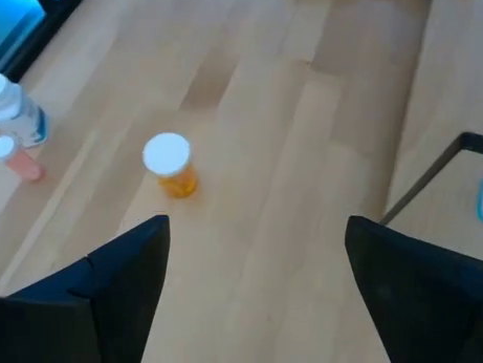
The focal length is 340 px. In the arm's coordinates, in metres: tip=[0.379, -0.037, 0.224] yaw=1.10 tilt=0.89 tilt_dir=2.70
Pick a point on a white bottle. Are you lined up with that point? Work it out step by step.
White bottle: at (15, 112)
Going straight down, the gripper lands at: (250, 329)
Error right in the picture ~ -0.252 m
Error up in the picture ~ 0.214 m
Picture right, in the arm's axes = (cos(yaw), sin(yaw)) = (cos(1.10), sin(1.10)) = (0.454, 0.891)
Picture up, in the arm's axes = (-sin(yaw), cos(yaw)) = (-0.891, 0.454)
Move = error right * picture right + error up * picture up = -0.252 * (0.454, 0.891) + 0.214 * (-0.891, 0.454) = (-0.305, -0.127) m
New position = tip + move = (0.379, -0.037) + (-0.305, -0.127) = (0.074, -0.164) m
Distance to move = sqrt((-0.305)**2 + (-0.127)**2) = 0.330 m
Lined up (within 0.02 m)? 0.330 >= 0.02, so no
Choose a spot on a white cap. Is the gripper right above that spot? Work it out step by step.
White cap: at (166, 153)
Going straight down, the gripper lands at: (250, 329)
Error right in the picture ~ -0.074 m
Error up in the picture ~ 0.144 m
Picture right, in the arm's axes = (cos(yaw), sin(yaw)) = (cos(1.10), sin(1.10)) = (0.454, 0.891)
Picture up, in the arm's axes = (-sin(yaw), cos(yaw)) = (-0.891, 0.454)
Move = error right * picture right + error up * picture up = -0.074 * (0.454, 0.891) + 0.144 * (-0.891, 0.454) = (-0.162, -0.001) m
New position = tip + move = (0.379, -0.037) + (-0.162, -0.001) = (0.217, -0.038) m
Distance to move = sqrt((-0.162)**2 + (-0.001)**2) = 0.162 m
Lined up (within 0.02 m)? 0.162 >= 0.02, so no
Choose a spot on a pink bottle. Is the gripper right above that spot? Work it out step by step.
Pink bottle: at (5, 151)
Going straight down, the gripper lands at: (250, 329)
Error right in the picture ~ -0.244 m
Error up in the picture ~ 0.161 m
Picture right, in the arm's axes = (cos(yaw), sin(yaw)) = (cos(1.10), sin(1.10)) = (0.454, 0.891)
Picture up, in the arm's axes = (-sin(yaw), cos(yaw)) = (-0.891, 0.454)
Move = error right * picture right + error up * picture up = -0.244 * (0.454, 0.891) + 0.161 * (-0.891, 0.454) = (-0.254, -0.144) m
New position = tip + move = (0.379, -0.037) + (-0.254, -0.144) = (0.125, -0.181) m
Distance to move = sqrt((-0.254)**2 + (-0.144)**2) = 0.292 m
Lined up (within 0.02 m)? 0.292 >= 0.02, so no
